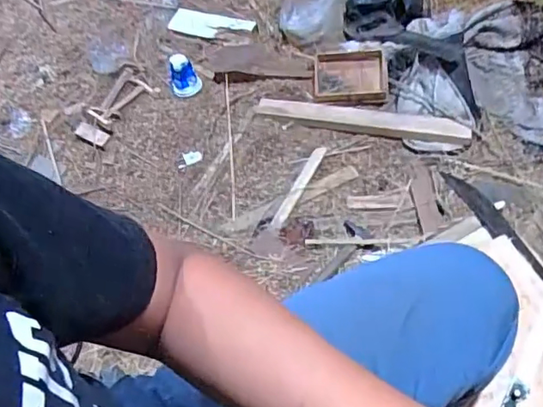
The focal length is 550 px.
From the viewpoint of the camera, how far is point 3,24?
1394 millimetres

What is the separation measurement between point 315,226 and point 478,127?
404 mm

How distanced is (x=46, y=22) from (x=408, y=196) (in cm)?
100.3

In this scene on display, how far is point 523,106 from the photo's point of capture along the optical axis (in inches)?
45.59

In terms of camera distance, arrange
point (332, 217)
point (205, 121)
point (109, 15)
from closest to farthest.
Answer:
point (332, 217) → point (205, 121) → point (109, 15)

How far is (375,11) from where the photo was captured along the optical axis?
1287 millimetres

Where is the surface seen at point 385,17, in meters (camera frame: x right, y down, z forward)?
(0.265, -0.433, 1.283)

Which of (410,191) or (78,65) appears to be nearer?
(410,191)

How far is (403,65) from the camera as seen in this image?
1.235 m

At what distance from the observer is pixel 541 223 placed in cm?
105.8

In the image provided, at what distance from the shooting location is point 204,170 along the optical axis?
3.853 ft

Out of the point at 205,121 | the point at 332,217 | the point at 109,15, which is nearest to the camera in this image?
the point at 332,217

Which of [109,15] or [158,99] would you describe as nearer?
[158,99]

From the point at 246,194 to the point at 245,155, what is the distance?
0.343 feet

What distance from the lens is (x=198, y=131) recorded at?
1219 millimetres

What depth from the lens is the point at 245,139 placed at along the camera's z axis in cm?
120.9

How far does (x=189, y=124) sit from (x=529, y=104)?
28.81 inches

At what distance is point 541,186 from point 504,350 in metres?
0.668

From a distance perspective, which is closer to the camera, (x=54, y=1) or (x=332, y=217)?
(x=332, y=217)

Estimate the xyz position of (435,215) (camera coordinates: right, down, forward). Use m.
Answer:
(0.320, 0.023, 1.081)

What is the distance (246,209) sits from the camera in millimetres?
1126

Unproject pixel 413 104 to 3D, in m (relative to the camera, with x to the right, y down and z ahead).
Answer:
(0.305, -0.213, 1.185)

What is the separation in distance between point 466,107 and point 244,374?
3.204 feet
